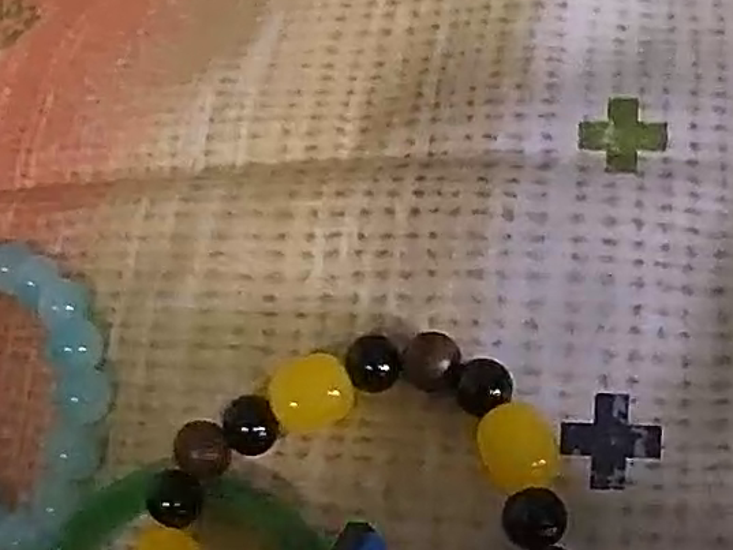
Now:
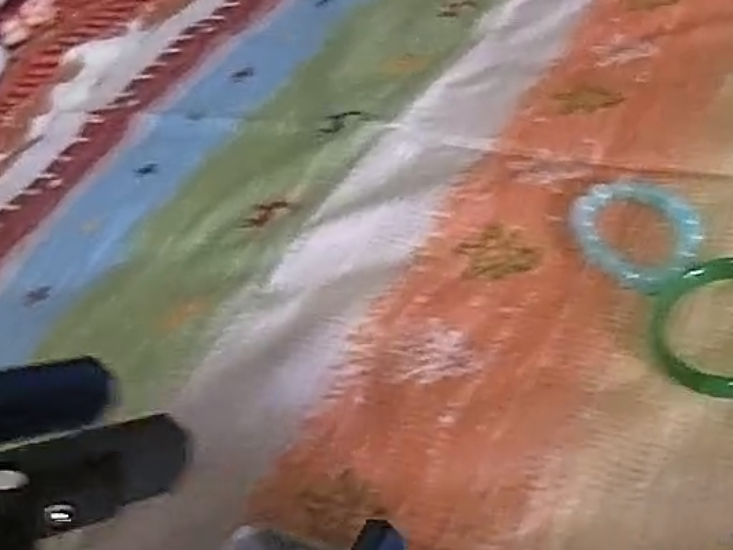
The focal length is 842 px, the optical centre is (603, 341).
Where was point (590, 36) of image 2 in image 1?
out of view
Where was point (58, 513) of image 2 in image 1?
moved
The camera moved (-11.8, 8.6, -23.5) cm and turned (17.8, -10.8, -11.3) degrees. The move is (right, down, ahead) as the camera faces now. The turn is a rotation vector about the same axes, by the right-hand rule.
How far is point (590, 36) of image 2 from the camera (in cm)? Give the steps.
In image 1: out of view, so can't triangulate
Depth by eye ~ 53.0 cm
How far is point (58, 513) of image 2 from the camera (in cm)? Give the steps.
In image 1: it moved, so can't triangulate
Depth by eye ~ 12.8 cm
